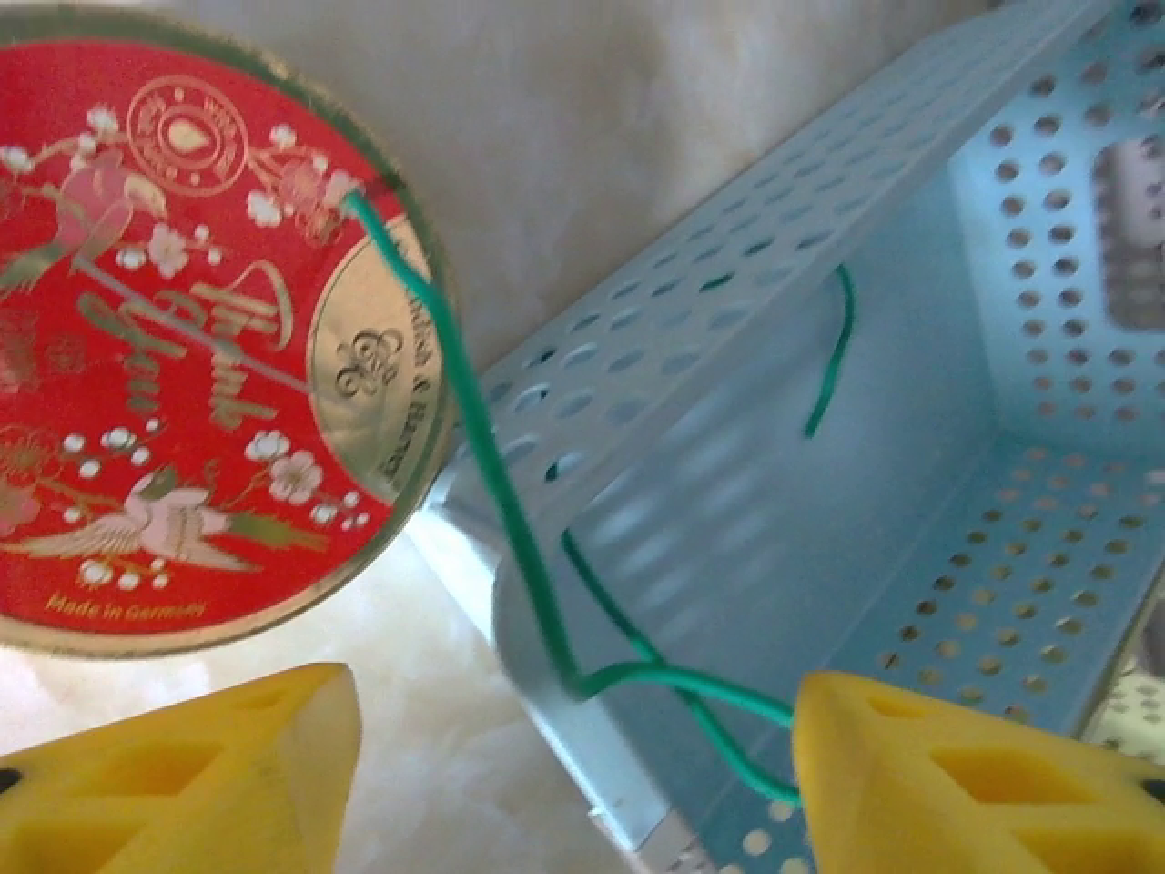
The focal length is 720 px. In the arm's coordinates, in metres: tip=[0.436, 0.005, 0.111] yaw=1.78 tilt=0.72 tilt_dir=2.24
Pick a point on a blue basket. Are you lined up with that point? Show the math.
Blue basket: at (729, 365)
Going straight down, the gripper lands at: (529, 673)
Error right in the picture ≈ 0.043 m
Error up in the picture ≈ 0.043 m
Picture right, in the arm's axes = (cos(yaw), sin(yaw)) = (cos(1.78), sin(1.78)) = (-0.208, 0.978)
Picture up, in the arm's axes = (-sin(yaw), cos(yaw)) = (-0.978, -0.208)
Move = error right · picture right + error up · picture up = 0.043 · (-0.208, 0.978) + 0.043 · (-0.978, -0.208) = (-0.051, 0.033) m
Goal = tip + move = (0.436, 0.005) + (-0.051, 0.033) = (0.385, 0.038) m
Length of the move = √((-0.051)² + 0.033²) = 0.061 m
Lined up (within 0.02 m)? 0.061 ≥ 0.02, so no
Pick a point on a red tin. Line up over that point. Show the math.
Red tin: at (184, 328)
Going straight down, the gripper lands at: (529, 673)
Error right in the picture ≈ -0.033 m
Error up in the picture ≈ 0.048 m
Picture right, in the arm's axes = (cos(yaw), sin(yaw)) = (cos(1.78), sin(1.78)) = (-0.208, 0.978)
Picture up, in the arm's axes = (-sin(yaw), cos(yaw)) = (-0.978, -0.208)
Move = error right · picture right + error up · picture up = -0.033 · (-0.208, 0.978) + 0.048 · (-0.978, -0.208) = (-0.040, -0.042) m
Goal = tip + move = (0.436, 0.005) + (-0.040, -0.042) = (0.396, -0.037) m
Length of the move = √((-0.040)² + (-0.042)²) = 0.058 m
Already lined up (within 0.02 m)? 0.058 ≥ 0.02, so no
